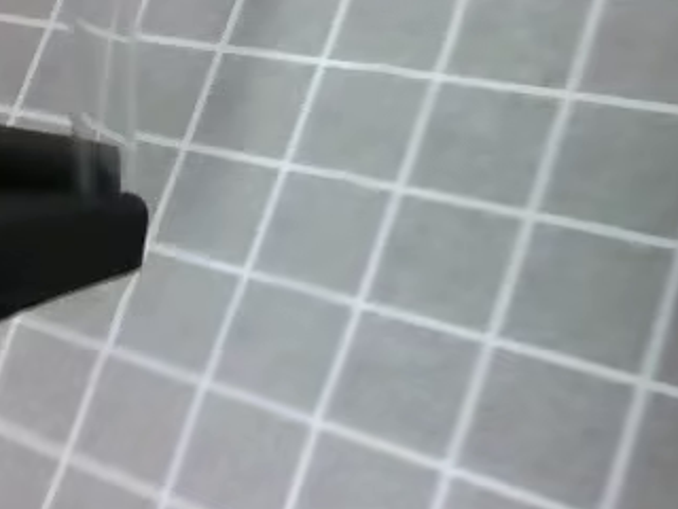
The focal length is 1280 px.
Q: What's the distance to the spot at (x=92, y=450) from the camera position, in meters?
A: 0.431 m
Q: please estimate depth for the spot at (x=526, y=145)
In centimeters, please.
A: 38.1 cm
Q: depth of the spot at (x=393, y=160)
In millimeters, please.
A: 405 mm
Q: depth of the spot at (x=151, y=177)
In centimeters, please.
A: 45.8 cm
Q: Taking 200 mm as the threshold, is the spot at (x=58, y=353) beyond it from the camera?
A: yes
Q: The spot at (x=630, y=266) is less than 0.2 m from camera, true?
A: no
